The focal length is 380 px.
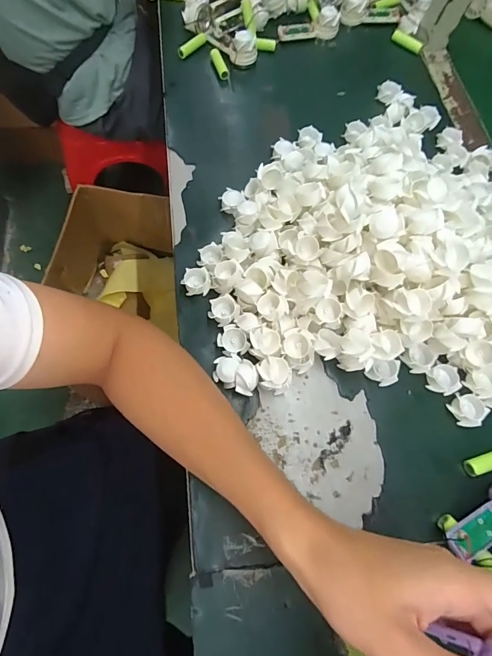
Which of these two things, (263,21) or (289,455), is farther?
(263,21)

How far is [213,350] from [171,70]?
1.397ft

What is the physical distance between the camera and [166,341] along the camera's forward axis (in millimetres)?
345

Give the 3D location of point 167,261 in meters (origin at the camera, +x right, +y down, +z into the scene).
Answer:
(-0.234, -0.199, 1.084)

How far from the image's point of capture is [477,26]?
63.0 centimetres

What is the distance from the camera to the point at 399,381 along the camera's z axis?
0.40m

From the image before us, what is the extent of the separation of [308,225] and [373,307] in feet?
0.34

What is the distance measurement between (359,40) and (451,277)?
18.31 inches

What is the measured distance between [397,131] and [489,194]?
0.443ft

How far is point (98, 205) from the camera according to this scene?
0.88 meters

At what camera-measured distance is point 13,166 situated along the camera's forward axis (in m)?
1.17

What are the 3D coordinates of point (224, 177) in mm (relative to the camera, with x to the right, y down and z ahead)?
(-29, -191, 467)

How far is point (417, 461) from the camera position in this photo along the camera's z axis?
0.38m

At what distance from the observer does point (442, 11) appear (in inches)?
20.64

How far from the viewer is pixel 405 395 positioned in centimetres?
39.6

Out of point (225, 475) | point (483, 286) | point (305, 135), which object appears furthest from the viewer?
point (305, 135)

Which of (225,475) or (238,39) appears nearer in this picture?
(225,475)

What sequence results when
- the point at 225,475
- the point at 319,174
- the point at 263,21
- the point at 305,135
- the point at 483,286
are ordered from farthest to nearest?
1. the point at 263,21
2. the point at 305,135
3. the point at 319,174
4. the point at 483,286
5. the point at 225,475

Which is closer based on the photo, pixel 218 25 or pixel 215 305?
pixel 215 305

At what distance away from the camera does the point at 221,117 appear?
50.1 centimetres

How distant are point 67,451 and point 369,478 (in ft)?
1.25

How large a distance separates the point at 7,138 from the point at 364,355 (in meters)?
1.27

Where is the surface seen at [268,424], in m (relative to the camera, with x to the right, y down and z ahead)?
(0.020, 0.092, 0.379)
